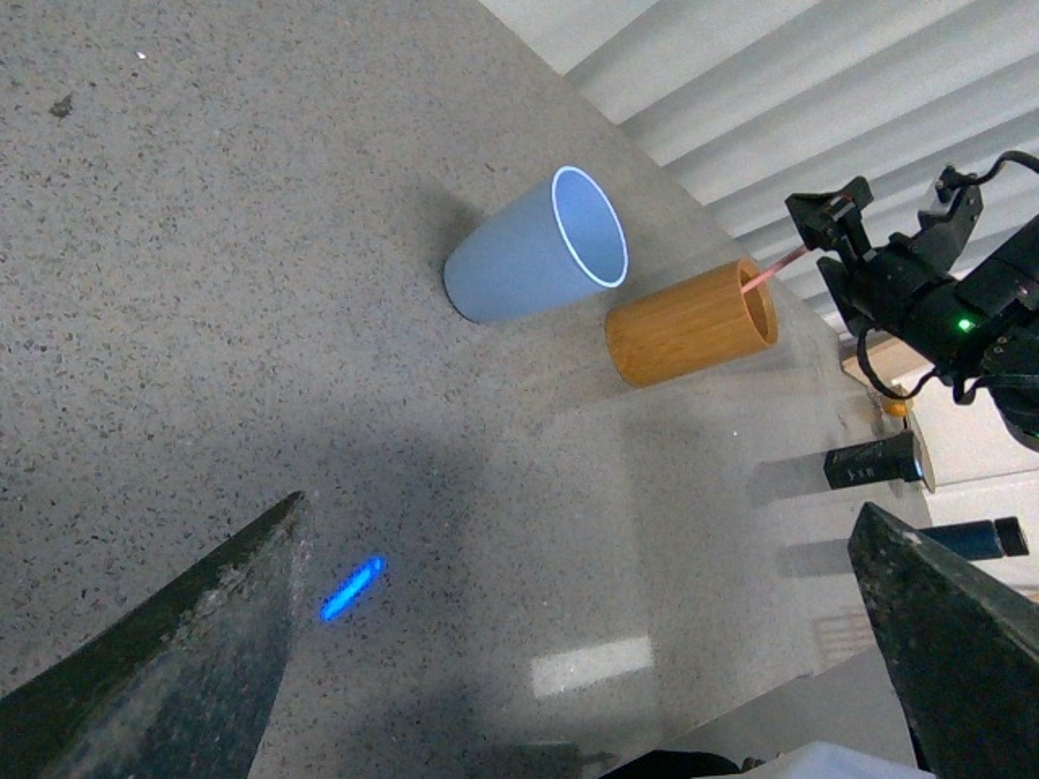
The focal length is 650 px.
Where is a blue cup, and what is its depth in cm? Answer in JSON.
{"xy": [549, 250], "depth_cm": 36.1}
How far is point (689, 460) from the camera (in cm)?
64.2
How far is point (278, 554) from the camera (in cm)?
8.5
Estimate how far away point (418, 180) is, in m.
0.436
